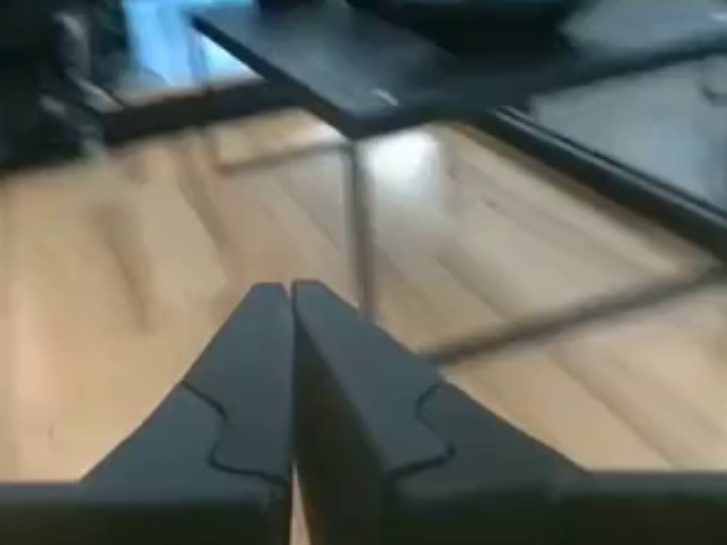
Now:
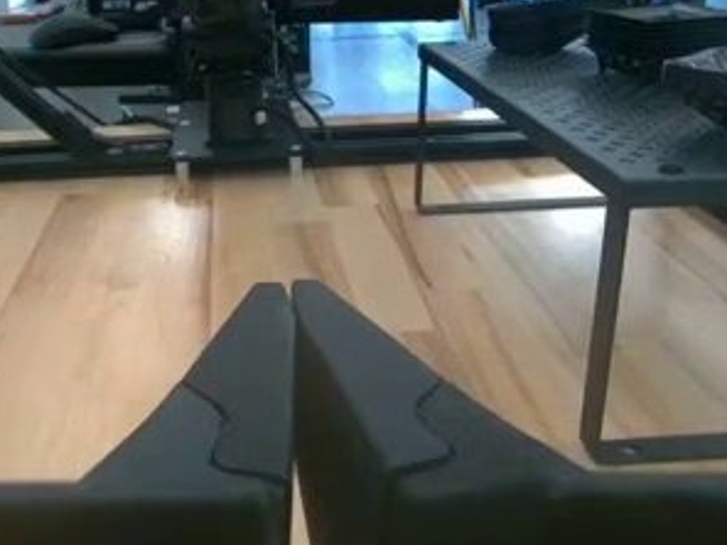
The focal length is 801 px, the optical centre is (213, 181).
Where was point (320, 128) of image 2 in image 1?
[118, 106]
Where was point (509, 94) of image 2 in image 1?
[263, 48]
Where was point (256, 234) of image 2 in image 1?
[59, 227]
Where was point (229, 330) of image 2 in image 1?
on the gripper
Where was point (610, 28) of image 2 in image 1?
out of view
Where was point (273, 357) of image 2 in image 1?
on the gripper
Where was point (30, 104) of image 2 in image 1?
out of view
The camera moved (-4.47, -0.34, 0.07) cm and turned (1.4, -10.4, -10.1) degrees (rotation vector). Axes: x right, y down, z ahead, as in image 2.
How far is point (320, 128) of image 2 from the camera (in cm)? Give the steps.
Match in image 1: (118, 106)
Lens distortion: small
With the camera's turn undone = (118, 106) rotated by (-1.4, 10.4, 10.1) degrees = (276, 123)
Parallax in x = 276 − 320 = -44 px
Pixels from centre = 276 − 213 = 63 px
Depth = (focal length × move right − pixels from centre × move ahead) / parallax = (801 × (-4.47) − 63 × 0.07) / (-44) = (-3580.47 − 4.41) / (-44) = -3584.88 / (-44) = 81.5 cm
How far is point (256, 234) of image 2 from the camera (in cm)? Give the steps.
Match in image 1: (59, 227)
Lens distortion: small
With the camera's turn undone = (59, 227) rotated by (-1.4, 10.4, 10.1) degrees = (198, 231)
Parallax in x = 198 − 256 = -58 px
Pixels from centre = 198 − 213 = -15 px
Depth = (focal length × move right − pixels from centre × move ahead) / parallax = (801 × (-4.47) − (-15) × 0.07) / (-58) = (-3580.47 − (-1.05)) / (-58) = -3579.42 / (-58) = 61.7 cm
